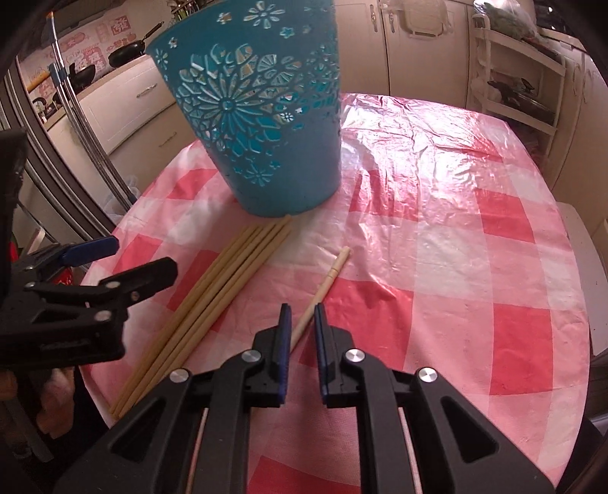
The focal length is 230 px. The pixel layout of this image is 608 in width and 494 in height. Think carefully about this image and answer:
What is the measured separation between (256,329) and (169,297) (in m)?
0.081

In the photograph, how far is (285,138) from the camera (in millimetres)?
126

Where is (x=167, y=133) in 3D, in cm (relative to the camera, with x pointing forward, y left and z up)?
(101.0, 75.7, 66.9)

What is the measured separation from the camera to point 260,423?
0.097 meters

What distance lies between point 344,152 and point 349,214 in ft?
0.291

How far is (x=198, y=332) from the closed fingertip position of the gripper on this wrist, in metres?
0.070

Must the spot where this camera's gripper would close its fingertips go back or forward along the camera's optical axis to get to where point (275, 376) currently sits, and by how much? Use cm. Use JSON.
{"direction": "back", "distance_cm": 5.6}

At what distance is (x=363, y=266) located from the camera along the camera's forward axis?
5.57 inches

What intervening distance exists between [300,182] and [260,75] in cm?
8.1

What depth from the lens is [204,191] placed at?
23.1cm

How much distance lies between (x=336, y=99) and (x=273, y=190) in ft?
0.252

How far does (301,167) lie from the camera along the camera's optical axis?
0.485 ft

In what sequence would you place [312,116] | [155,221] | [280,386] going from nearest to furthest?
[280,386] < [312,116] < [155,221]

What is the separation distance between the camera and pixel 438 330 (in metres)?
0.107

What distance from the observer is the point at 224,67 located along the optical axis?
8.2cm

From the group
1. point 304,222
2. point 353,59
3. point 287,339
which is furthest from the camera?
point 353,59

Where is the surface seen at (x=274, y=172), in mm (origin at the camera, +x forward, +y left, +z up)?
(145, 19, 53)

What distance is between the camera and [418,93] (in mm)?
759

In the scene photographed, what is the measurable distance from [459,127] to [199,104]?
0.301 metres

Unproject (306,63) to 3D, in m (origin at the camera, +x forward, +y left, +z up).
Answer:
(0.093, -0.001, 0.101)

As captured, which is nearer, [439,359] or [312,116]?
[439,359]

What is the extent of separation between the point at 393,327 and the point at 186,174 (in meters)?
0.290

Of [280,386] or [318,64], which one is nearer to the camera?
[280,386]

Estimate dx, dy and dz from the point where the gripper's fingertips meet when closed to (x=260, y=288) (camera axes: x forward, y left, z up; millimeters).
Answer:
(18, 28, 15)

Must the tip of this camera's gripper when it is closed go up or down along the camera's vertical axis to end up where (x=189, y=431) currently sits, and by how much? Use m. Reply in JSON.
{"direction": "down", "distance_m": 0.021}

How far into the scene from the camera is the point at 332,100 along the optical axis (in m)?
0.124

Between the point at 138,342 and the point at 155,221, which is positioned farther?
the point at 155,221
